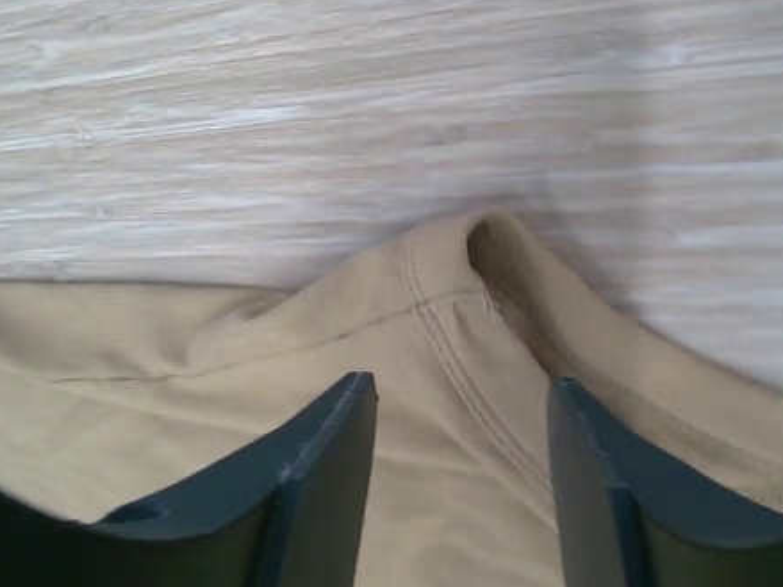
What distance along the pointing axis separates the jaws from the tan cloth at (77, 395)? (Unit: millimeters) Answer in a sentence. Along where the gripper points, the separation between its tips and the tan cloth at (77, 395) is 74 mm.
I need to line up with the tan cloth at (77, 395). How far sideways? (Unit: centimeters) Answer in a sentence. The sideways correction needed to align the end effector with the tan cloth at (77, 395) is 16 cm to the left.
